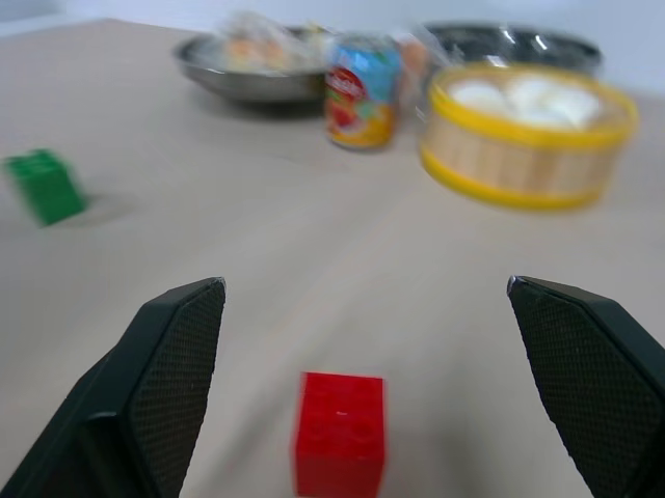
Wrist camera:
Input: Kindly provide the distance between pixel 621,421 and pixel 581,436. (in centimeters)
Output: 1.2
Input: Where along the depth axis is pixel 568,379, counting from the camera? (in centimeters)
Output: 7.8
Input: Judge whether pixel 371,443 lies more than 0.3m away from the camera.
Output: no
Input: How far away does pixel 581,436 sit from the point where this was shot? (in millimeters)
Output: 74
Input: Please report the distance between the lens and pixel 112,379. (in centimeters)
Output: 6.0
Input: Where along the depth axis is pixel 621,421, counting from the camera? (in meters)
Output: 0.064
